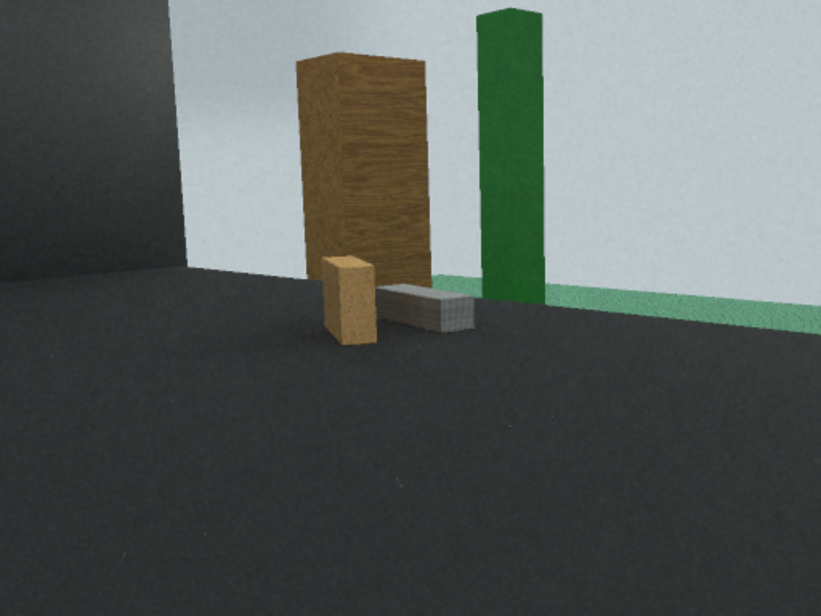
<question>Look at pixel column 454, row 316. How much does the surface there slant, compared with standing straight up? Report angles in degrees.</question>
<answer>0</answer>
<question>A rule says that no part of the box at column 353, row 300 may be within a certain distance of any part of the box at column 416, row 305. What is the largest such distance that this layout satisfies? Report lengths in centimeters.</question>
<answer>2.9</answer>
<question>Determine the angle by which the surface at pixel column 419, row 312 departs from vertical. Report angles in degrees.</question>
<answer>0</answer>
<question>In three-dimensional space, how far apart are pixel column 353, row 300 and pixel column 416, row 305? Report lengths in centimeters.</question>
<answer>7.5</answer>
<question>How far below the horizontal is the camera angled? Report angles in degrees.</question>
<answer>9</answer>
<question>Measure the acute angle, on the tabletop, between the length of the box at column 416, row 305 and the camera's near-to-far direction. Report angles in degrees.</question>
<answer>31</answer>
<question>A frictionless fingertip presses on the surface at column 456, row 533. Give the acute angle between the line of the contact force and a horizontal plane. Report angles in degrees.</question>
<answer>90</answer>
